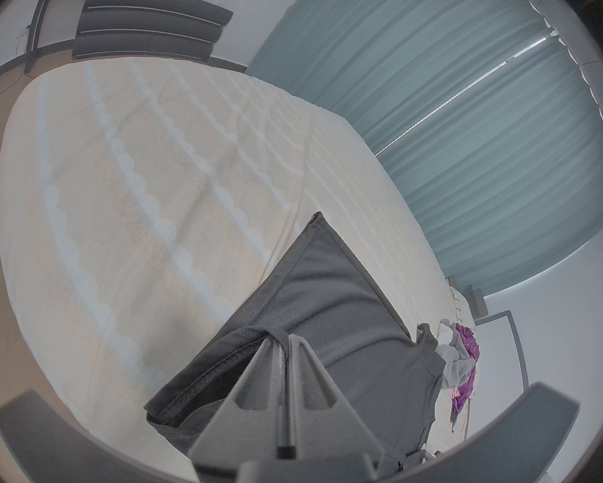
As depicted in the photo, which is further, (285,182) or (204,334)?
(285,182)

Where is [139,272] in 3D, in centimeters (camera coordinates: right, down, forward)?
(-12.0, 2.3, 10.5)

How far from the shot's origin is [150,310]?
0.333ft

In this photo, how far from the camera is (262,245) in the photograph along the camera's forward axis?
198 mm

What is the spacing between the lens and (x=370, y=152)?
41.98 inches

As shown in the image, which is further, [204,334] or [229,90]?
[229,90]

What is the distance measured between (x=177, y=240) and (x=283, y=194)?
161 mm

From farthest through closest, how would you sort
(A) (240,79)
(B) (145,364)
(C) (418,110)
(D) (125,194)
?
(C) (418,110)
(A) (240,79)
(D) (125,194)
(B) (145,364)

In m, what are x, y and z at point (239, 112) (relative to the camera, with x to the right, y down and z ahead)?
(-0.111, -0.240, 0.285)

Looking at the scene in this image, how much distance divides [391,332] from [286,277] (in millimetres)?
237

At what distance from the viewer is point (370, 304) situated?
0.288m

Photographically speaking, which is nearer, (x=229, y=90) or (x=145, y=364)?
(x=145, y=364)

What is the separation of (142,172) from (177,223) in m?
0.066

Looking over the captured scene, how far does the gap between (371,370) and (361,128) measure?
5.282 ft

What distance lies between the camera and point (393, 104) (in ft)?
3.720

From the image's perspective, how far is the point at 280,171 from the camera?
28.0cm

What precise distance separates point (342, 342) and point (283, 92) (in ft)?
2.365

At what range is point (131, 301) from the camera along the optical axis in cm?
9.4

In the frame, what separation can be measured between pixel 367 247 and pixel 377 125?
1.367 m

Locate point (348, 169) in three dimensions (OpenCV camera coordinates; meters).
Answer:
(0.141, -0.213, 0.521)

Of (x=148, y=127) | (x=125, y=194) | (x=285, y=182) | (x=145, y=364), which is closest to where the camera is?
(x=145, y=364)

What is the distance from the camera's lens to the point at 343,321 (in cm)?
22.5

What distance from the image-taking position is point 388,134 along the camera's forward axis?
1256 mm
